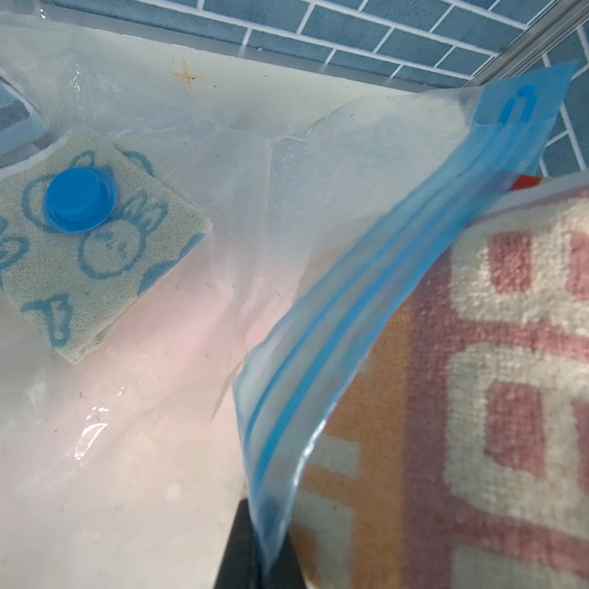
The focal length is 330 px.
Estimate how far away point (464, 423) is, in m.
0.067
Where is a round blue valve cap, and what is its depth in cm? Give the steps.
Position in the image: (80, 201)
Endpoints: (80, 167), (80, 231)
Apparent size = 231 - 167 = 64 px
Physical size ≈ 4.4 cm
Distance = focal length * physical size / apparent size = 330 * 4.4 / 64 = 22.7 cm
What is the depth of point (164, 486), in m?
0.257
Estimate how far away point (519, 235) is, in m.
0.076
